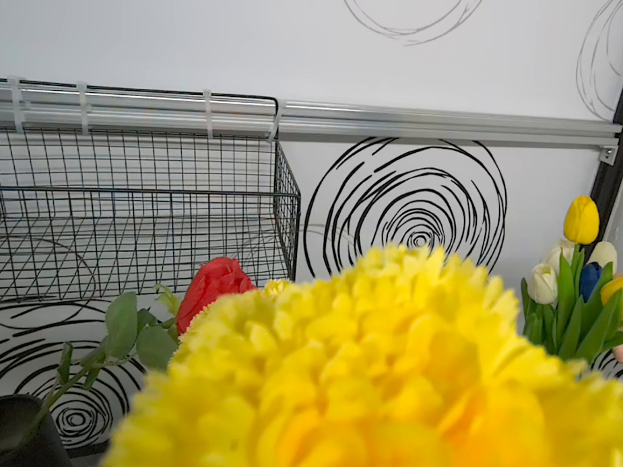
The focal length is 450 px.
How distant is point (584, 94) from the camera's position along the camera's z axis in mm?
601

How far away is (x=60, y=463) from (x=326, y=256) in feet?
1.13

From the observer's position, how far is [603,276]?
15.04 inches

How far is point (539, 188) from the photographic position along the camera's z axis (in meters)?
0.66

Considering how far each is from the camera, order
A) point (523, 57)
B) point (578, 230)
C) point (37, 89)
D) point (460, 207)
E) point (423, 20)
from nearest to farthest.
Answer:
point (578, 230), point (37, 89), point (423, 20), point (523, 57), point (460, 207)

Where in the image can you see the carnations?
(376, 435)

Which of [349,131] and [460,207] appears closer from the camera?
[349,131]

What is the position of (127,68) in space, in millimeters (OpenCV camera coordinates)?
(-179, -158, 503)

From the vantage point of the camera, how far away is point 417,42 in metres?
0.53

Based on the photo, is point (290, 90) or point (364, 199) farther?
point (364, 199)

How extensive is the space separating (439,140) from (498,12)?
0.563 ft

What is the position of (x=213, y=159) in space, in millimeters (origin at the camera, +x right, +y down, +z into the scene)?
(-105, -80, 547)

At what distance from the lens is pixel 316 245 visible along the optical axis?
640 millimetres

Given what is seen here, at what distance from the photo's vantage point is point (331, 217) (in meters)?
0.62

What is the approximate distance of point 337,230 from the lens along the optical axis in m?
0.64

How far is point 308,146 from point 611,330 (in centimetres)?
39.0

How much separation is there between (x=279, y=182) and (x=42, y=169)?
0.738 ft

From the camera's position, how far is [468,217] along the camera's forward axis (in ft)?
2.17
